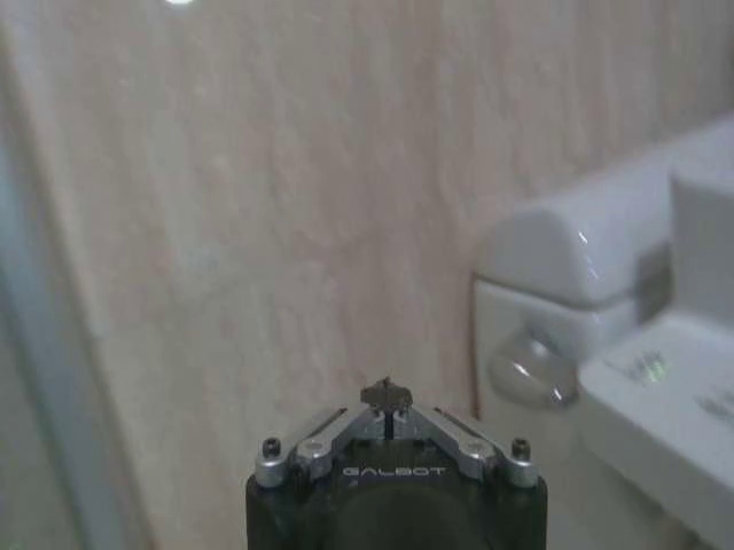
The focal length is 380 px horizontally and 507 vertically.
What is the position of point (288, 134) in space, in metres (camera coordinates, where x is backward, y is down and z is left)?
(-0.337, -0.103, 0.074)

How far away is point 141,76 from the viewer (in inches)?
11.58

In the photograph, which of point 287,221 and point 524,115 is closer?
point 287,221

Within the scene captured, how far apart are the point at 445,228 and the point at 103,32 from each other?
1.077 ft

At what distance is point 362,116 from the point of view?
1.187ft

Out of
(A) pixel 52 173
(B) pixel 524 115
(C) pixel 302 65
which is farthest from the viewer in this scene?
(B) pixel 524 115

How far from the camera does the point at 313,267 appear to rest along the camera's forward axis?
35.5 centimetres

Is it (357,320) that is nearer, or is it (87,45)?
(87,45)

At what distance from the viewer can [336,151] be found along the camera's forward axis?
1.163 ft

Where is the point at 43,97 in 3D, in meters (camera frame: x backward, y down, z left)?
(-0.272, -0.104, 0.240)

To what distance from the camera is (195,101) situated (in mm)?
309

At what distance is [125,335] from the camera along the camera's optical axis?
0.304m

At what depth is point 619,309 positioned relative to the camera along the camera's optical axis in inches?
12.38

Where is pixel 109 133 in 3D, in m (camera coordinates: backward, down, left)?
(-0.289, -0.090, 0.204)

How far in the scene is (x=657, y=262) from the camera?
32.0 cm

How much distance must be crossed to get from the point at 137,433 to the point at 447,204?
33.5 cm

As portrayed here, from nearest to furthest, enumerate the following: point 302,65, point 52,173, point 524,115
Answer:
point 52,173
point 302,65
point 524,115

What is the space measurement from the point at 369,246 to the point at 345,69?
130mm

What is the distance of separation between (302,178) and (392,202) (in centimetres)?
9.3

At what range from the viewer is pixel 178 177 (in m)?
0.308

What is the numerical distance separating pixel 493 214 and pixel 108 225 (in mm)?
374

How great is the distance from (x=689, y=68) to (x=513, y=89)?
0.319 meters

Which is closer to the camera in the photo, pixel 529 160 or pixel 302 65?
pixel 302 65
